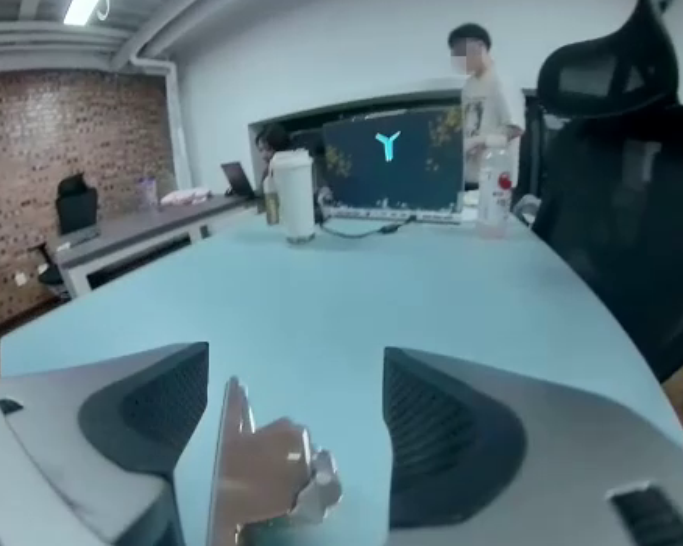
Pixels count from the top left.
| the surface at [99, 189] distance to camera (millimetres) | 1429 |
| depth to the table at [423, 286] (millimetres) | 334 |
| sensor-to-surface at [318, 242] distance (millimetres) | 511 |
